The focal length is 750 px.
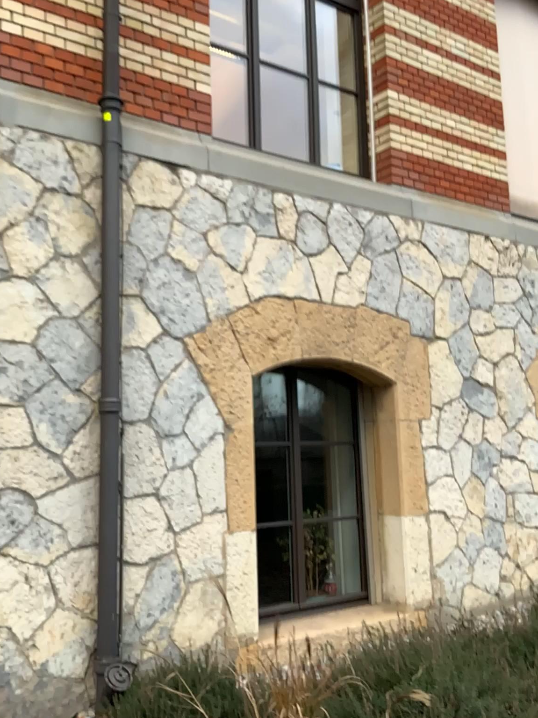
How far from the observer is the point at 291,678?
280cm

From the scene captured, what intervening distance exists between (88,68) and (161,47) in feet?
2.09

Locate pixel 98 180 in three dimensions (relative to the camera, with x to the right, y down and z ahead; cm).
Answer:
(-99, -104, 429)

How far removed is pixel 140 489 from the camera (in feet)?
13.9

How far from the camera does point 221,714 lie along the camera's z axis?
3460 millimetres

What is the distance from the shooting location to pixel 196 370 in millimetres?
4566

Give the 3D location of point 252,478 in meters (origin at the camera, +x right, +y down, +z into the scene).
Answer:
(-0.11, 0.78, 4.91)

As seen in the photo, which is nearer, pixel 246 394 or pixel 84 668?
pixel 84 668

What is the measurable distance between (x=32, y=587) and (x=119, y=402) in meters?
1.07

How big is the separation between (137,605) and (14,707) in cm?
78

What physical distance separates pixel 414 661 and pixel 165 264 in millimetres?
2553

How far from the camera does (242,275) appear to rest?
4.86m

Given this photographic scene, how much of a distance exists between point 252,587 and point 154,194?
8.16 ft

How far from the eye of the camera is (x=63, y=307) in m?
4.08

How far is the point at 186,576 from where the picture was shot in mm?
4337

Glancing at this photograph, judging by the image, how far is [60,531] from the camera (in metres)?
3.93

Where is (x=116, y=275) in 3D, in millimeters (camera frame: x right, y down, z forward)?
(-883, -482, 4283)

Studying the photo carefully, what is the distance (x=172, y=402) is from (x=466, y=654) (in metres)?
2.06

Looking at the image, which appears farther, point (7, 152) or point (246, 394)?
point (246, 394)

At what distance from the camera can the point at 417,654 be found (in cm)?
345
